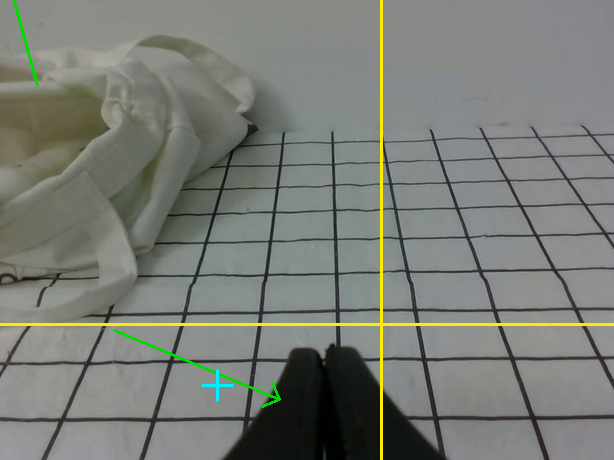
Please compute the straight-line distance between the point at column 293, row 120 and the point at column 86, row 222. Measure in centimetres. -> about 27.1 centimeters
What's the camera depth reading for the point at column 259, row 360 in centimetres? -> about 33.7 centimeters
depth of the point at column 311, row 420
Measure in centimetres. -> about 8.1 centimeters
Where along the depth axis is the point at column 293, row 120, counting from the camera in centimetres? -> about 58.9 centimeters
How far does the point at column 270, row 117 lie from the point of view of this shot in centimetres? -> about 58.6 centimeters
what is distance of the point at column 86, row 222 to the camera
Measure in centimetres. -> about 37.7 centimeters
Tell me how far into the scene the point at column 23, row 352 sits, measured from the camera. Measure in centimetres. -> about 33.9 centimeters
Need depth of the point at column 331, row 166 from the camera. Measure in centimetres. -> about 52.4 centimeters
